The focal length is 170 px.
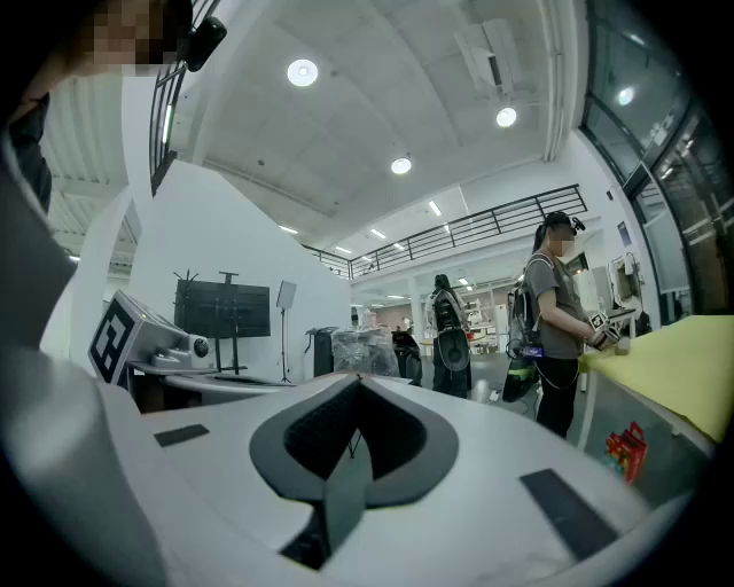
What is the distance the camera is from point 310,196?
5.606 meters

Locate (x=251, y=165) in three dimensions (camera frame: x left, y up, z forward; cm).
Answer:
(323.6, 371.5, 394.5)

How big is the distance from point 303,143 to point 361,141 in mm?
1579

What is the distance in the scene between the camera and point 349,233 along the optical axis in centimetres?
722.8

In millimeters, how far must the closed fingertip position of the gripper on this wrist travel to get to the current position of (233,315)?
2306

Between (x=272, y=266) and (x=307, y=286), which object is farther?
(x=307, y=286)

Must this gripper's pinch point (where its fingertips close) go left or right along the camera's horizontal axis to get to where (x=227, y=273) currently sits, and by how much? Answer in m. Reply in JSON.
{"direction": "left", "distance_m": 1.617}

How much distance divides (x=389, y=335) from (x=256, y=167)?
584.2 cm

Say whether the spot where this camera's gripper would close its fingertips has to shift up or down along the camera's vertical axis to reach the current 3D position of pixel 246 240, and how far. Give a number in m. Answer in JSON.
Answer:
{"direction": "up", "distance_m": 0.833}

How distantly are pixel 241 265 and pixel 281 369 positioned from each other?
5.465 ft

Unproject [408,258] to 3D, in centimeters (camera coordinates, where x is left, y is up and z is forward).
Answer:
(-155.7, 107.8, 553.0)

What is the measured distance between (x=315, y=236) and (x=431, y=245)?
5202 mm

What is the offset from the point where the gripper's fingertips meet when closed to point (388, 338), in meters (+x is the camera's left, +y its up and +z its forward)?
(-0.328, -0.519, 1.921)

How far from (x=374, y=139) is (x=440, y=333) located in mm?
5002

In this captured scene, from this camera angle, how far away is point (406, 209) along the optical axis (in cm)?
645.7

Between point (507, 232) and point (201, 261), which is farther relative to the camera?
point (507, 232)

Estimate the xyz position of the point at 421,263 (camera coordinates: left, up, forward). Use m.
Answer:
(-1.671, 0.786, 4.647)

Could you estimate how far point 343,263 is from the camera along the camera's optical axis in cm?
656.0

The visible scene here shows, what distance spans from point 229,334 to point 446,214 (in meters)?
7.828

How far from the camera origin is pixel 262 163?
12.517ft

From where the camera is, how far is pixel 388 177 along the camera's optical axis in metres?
4.998

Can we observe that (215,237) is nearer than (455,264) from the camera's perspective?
Yes

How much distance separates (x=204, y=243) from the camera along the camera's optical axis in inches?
71.55

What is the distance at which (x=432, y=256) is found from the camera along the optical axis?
14.631 feet

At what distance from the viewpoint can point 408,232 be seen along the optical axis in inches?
306.61

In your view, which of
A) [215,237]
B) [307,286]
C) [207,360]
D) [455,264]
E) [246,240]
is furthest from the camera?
[455,264]

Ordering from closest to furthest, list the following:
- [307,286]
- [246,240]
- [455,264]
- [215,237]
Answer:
[215,237], [246,240], [307,286], [455,264]
